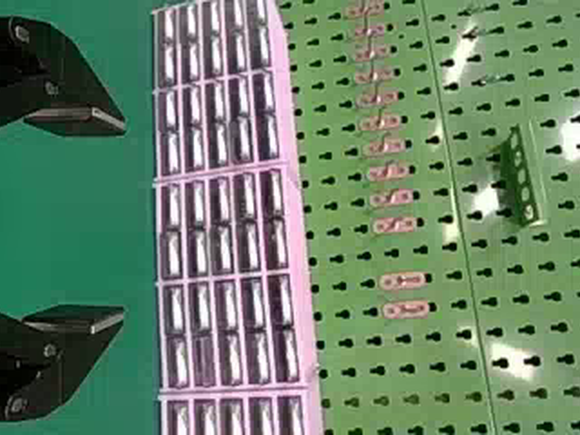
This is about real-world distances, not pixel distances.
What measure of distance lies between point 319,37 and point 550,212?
0.55 m

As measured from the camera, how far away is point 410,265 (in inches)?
27.19

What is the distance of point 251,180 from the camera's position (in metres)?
0.61

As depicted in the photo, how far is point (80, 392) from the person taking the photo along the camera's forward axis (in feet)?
1.42

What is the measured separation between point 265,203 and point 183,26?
35.8 centimetres

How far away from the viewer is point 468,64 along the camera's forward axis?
0.73m

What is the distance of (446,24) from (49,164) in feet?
2.39

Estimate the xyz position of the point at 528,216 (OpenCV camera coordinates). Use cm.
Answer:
(38.7, -0.1, 62.9)

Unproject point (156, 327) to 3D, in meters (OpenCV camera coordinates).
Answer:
(-0.204, 0.168, 0.598)

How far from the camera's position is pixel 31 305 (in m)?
0.38

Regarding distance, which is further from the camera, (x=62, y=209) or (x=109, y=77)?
(x=109, y=77)

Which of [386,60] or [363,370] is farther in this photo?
[386,60]

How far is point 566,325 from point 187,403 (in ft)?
2.00

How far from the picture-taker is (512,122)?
700 mm

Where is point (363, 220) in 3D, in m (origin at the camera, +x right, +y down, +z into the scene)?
(0.135, 0.005, 0.721)

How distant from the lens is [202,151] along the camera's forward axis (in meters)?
0.64

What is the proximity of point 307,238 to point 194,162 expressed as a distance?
247 millimetres

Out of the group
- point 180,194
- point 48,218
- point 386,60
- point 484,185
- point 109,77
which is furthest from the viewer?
point 386,60

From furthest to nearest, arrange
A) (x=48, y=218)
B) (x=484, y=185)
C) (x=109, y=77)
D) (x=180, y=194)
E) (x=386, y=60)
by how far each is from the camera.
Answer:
(x=386, y=60), (x=484, y=185), (x=180, y=194), (x=109, y=77), (x=48, y=218)

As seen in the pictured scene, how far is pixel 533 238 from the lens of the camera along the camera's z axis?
2.167 feet

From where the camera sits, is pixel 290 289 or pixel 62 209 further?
pixel 290 289

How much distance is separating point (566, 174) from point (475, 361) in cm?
35.6

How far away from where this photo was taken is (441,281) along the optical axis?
0.68 m
